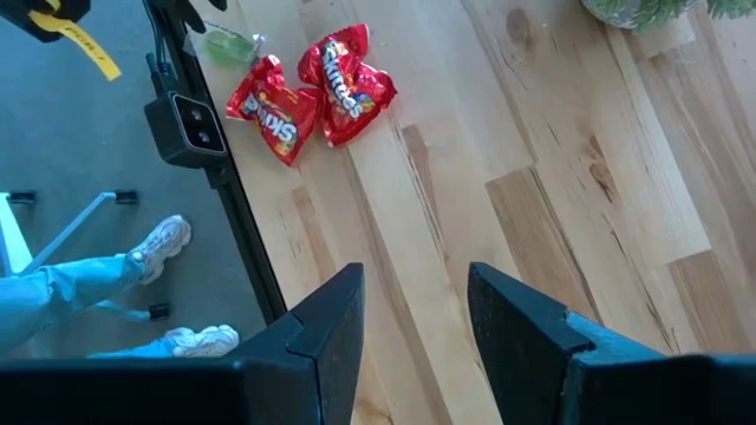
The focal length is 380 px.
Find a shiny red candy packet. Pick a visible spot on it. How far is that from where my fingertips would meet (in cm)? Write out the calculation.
Where the fingertips would meet: pixel (423, 277), depth ≈ 10.9 cm
Shiny red candy packet: pixel (358, 86), depth ≈ 28.8 cm
Forward = object depth - fingertip depth = 28.8 - 10.9 = 17.9 cm
Right of the fingertips ≈ -3.1 cm
Down from the fingertips ≈ -11.3 cm
Straight-line distance = √(forward² + right² + down²) = √(17.9² + (-3.1)² + (-11.3)²) = 21.4 cm
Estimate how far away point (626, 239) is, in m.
0.279
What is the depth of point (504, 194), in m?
0.291
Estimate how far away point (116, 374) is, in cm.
3.4
